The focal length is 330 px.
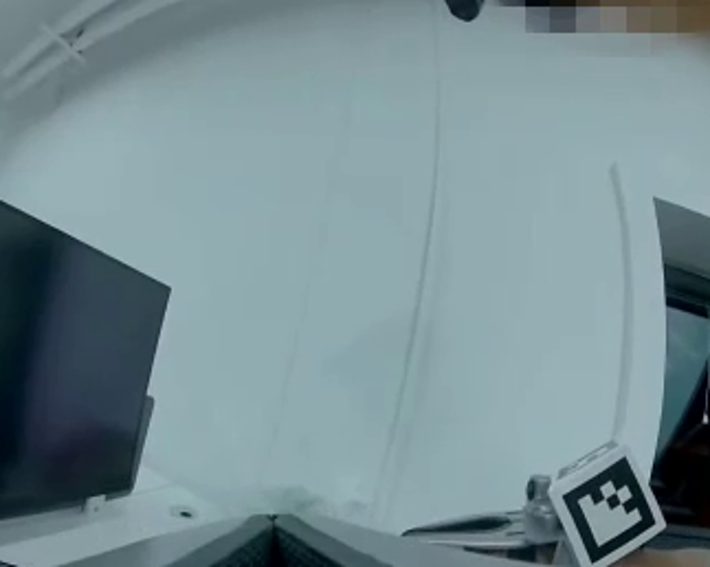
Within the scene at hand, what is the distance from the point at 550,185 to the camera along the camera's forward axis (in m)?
0.882

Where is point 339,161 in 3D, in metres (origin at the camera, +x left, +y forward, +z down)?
(0.038, 1.029, -0.375)

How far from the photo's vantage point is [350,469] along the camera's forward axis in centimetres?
69.9

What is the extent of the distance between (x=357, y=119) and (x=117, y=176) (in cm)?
108.5

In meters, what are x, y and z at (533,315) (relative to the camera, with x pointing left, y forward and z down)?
(-0.417, 0.767, 0.061)

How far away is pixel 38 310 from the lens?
0.275 metres

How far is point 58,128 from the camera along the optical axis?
171.3 centimetres

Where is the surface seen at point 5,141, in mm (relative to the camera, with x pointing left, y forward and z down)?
(2767, 1814, -1411)

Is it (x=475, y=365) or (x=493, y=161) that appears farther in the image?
(x=493, y=161)

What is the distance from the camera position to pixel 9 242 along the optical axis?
0.790 ft

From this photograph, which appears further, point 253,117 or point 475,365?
point 253,117

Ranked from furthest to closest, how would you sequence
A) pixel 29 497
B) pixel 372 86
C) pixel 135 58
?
pixel 135 58, pixel 372 86, pixel 29 497

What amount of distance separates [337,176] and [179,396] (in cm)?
81.1

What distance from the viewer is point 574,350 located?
0.721 meters

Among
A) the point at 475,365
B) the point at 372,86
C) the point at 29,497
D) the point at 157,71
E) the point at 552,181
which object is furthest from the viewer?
the point at 157,71

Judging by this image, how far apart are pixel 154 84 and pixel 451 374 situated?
196.3 cm

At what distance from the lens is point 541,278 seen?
0.796 meters

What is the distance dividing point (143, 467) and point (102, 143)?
166.4 centimetres

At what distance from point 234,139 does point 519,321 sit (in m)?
1.103

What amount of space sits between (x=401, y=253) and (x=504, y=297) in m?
0.271

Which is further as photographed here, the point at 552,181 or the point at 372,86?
the point at 372,86

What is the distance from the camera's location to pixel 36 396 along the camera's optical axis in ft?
0.859

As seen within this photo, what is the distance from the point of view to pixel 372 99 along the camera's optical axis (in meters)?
1.105
